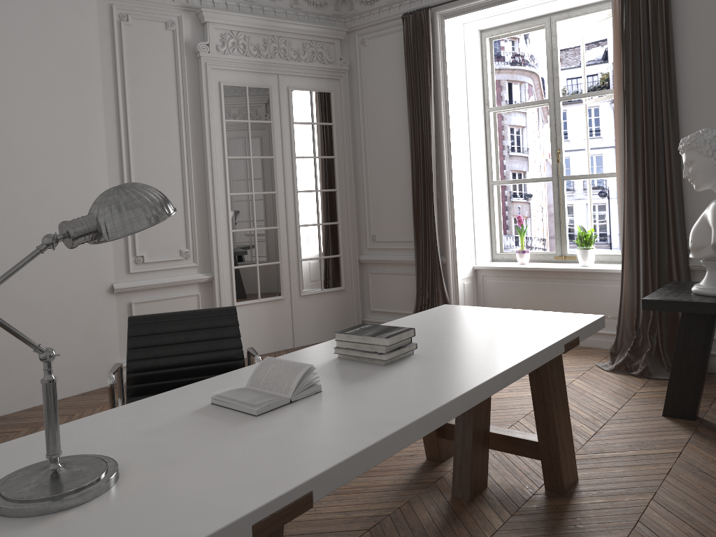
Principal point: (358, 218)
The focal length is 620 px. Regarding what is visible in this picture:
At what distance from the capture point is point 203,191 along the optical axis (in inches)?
217

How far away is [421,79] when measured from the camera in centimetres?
577

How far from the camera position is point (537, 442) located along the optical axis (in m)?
2.85

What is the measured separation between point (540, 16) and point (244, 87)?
285cm

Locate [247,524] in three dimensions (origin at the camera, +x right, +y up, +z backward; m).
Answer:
(-0.22, -0.62, -1.24)

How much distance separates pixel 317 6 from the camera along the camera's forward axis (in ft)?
20.3

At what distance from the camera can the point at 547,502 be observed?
2.72 metres

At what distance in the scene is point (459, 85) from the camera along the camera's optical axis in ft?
19.3

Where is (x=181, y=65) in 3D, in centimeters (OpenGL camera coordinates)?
(-154, 134, -540)

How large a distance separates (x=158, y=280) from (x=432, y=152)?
8.79ft

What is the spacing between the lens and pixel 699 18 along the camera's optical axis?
441cm

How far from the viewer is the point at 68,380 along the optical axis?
4739 mm

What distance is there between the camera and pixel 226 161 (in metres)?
5.56

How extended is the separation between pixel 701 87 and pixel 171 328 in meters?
3.96

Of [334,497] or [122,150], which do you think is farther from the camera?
[122,150]

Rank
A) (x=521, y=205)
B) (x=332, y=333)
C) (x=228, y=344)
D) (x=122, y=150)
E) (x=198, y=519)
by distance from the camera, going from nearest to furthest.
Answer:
(x=198, y=519) → (x=228, y=344) → (x=122, y=150) → (x=332, y=333) → (x=521, y=205)

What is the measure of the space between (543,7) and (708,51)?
159 centimetres

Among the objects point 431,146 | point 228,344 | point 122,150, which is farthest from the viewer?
point 431,146

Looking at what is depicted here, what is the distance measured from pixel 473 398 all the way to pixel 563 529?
0.97m

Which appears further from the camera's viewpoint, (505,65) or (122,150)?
(505,65)

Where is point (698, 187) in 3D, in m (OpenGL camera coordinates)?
(1.89, 0.17, -3.43)

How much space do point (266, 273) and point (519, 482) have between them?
3.38 m

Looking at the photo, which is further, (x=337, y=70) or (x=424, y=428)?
(x=337, y=70)
